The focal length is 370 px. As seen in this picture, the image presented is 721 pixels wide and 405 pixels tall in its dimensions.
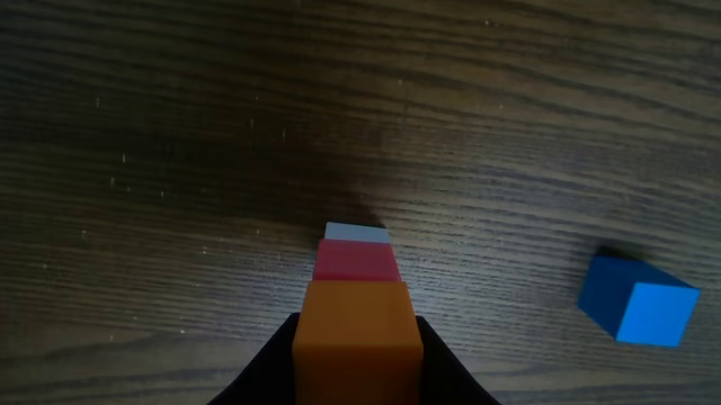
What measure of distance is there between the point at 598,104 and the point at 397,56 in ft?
0.28

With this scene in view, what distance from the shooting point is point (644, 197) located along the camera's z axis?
0.16 metres

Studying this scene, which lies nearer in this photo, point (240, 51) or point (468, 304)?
point (240, 51)

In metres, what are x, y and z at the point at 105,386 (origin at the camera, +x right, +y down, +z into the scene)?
(-0.118, 0.087, 0.172)

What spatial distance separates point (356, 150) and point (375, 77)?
0.096 feet

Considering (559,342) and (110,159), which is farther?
(559,342)

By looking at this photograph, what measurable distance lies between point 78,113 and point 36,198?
4.1cm

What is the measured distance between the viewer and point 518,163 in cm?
15.1

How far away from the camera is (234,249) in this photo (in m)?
0.16

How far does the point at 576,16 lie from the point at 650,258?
11.1 cm

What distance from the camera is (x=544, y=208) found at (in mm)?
156

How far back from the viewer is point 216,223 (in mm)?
154

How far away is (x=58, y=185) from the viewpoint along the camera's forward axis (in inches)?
5.85

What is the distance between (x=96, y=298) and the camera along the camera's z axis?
0.529 feet

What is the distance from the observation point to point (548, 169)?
15.2 centimetres

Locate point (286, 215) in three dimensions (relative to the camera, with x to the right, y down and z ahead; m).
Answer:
(-0.028, 0.005, 0.154)

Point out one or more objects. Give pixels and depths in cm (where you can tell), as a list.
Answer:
- pale white cube (357, 234)
- blue cube (638, 298): 13.8 cm
- orange cube (359, 330): 7.8 cm
- red cube (355, 261): 10.9 cm
